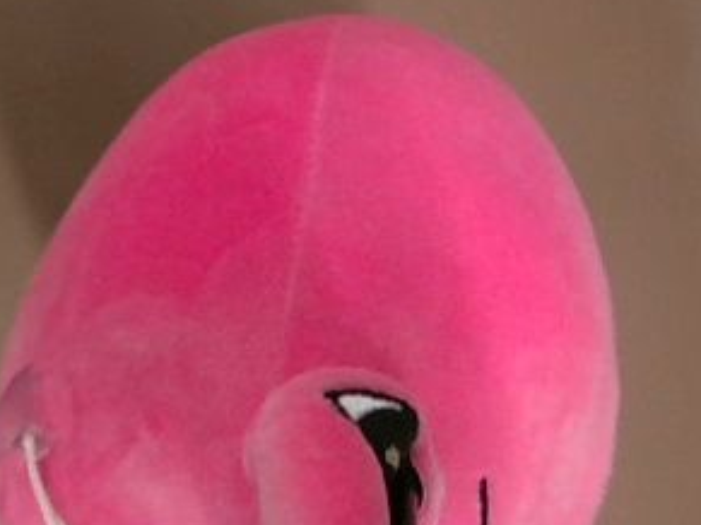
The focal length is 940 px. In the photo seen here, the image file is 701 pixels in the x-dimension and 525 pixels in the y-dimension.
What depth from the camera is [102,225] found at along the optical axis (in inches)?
8.01

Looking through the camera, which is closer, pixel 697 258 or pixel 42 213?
pixel 42 213

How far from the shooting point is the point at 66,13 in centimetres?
42.6

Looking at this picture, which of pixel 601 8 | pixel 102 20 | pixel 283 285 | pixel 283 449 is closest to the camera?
pixel 283 449

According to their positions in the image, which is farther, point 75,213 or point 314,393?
point 75,213

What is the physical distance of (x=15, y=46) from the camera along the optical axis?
42.5 cm

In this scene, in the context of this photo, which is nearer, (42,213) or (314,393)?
(314,393)

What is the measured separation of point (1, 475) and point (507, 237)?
0.385 feet

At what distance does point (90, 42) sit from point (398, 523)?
1.112ft

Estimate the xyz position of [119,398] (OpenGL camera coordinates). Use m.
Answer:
(-0.044, -0.026, -0.185)

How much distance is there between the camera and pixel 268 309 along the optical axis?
183 millimetres

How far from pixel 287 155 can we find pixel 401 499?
80 millimetres

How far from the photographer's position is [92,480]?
0.607 ft

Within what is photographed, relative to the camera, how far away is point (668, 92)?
1.528 feet

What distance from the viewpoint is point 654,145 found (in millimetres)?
469

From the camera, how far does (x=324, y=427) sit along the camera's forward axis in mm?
148

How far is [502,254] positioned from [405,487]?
2.70 inches

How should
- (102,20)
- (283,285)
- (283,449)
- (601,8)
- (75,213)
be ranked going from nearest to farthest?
1. (283,449)
2. (283,285)
3. (75,213)
4. (102,20)
5. (601,8)

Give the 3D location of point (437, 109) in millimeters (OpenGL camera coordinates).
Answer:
(20, 36, -213)

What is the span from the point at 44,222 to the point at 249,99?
10.06 inches

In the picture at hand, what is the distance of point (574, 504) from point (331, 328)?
0.080 m

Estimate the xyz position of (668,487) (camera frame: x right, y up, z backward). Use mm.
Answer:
(170, -120, -496)

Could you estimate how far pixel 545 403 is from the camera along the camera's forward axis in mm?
206
